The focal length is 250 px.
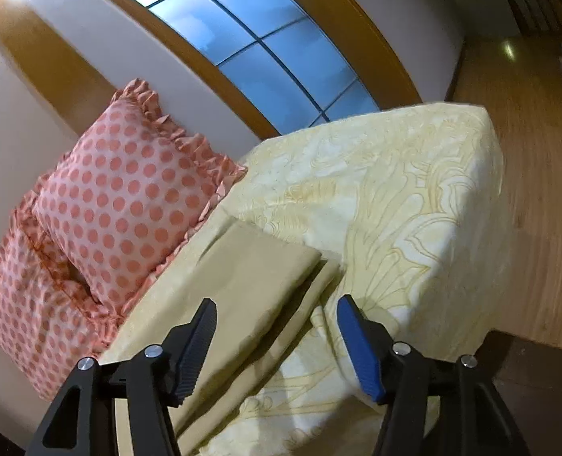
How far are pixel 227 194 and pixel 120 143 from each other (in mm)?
264

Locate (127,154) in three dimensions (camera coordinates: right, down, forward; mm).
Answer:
(-312, -154, 418)

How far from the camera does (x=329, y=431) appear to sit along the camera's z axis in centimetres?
8.9

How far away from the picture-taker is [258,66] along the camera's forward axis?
1094mm

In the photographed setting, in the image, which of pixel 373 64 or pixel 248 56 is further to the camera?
pixel 373 64

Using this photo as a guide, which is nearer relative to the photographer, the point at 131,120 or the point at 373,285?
the point at 373,285

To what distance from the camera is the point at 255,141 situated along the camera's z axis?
0.733 m

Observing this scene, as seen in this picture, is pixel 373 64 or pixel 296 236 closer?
pixel 296 236

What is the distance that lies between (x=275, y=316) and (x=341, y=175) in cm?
14.2

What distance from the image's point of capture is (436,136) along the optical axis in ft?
0.528

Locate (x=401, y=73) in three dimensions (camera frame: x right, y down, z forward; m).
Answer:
(0.730, -0.949, 1.151)

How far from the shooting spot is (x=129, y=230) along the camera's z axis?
411 millimetres

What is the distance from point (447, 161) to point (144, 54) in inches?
31.43

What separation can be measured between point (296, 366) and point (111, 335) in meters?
0.466

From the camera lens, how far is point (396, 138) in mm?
198

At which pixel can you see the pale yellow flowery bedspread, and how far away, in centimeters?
(397, 203), 14.8 centimeters

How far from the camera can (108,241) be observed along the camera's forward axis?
40.0 centimetres

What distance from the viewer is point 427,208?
12.7cm
